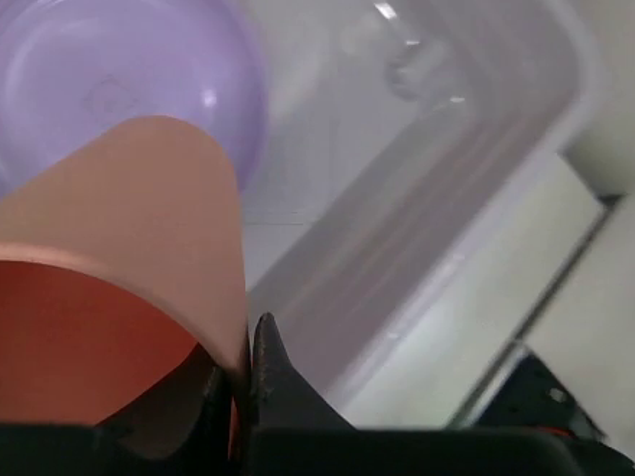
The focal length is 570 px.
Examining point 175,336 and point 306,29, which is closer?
point 175,336

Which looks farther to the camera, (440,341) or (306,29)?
(440,341)

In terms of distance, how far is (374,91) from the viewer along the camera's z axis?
46.2 centimetres

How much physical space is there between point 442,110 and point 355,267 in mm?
164

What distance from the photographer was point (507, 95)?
1.509 feet

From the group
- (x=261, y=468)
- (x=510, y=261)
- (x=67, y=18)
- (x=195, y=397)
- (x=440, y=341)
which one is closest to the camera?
(x=261, y=468)

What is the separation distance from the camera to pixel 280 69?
0.434 meters

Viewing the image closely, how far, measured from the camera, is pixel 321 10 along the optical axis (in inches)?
17.65

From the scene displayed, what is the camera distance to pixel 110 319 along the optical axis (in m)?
0.170

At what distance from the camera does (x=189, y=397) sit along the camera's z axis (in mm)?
86

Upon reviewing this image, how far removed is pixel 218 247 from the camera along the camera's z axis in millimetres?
138

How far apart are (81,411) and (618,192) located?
553mm

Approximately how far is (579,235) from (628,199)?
0.225 ft

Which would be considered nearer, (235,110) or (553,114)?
(235,110)

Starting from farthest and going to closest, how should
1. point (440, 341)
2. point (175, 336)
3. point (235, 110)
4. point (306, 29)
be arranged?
point (440, 341), point (306, 29), point (235, 110), point (175, 336)

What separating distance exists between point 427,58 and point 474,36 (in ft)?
0.127

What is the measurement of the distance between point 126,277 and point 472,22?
440 mm

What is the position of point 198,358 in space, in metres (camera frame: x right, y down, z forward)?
(-0.023, 0.023, 0.105)

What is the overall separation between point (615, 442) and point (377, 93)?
14.97 inches

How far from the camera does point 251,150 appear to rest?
38.4 cm

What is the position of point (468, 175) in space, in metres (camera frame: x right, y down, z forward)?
(0.107, -0.045, 0.420)

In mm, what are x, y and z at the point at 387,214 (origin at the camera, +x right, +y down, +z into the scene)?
(52, -18, 439)

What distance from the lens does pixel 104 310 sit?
17.0cm
